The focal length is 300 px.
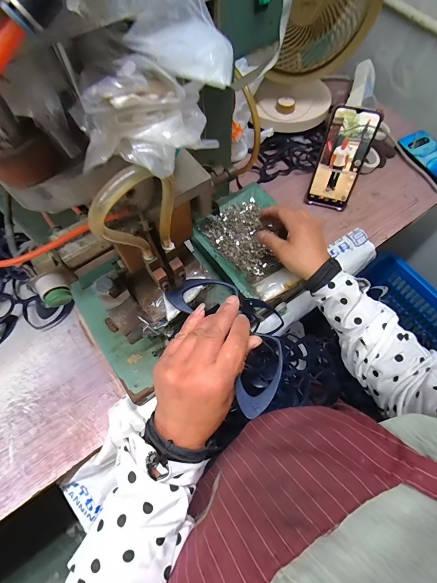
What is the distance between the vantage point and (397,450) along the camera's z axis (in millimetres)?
237

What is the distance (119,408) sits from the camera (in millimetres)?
430

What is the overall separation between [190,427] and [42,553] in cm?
118.5

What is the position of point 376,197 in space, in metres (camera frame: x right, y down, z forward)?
(0.320, -0.190, 0.607)

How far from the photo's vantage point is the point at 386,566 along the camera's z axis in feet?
0.59

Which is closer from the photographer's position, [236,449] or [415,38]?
[236,449]

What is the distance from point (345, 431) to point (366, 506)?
67 mm

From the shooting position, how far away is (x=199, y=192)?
243mm

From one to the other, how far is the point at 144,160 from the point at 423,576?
27.0cm

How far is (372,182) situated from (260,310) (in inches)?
15.87

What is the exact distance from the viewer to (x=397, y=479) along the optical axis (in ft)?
0.72

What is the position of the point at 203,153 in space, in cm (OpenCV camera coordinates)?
(-2.0, -19.2, 41.9)

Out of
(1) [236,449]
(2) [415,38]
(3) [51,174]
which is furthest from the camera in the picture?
(2) [415,38]

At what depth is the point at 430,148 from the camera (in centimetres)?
65.3

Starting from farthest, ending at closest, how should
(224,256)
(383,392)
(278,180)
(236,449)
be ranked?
(278,180), (224,256), (383,392), (236,449)

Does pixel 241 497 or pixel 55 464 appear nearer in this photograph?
pixel 241 497

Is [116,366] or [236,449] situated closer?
[236,449]

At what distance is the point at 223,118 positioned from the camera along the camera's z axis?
1.284ft

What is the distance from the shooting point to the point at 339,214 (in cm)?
57.7

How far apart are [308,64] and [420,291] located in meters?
0.72

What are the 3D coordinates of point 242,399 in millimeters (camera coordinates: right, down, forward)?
(20, 91, 251)

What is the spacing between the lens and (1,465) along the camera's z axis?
0.41m

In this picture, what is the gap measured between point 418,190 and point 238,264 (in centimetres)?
42.9
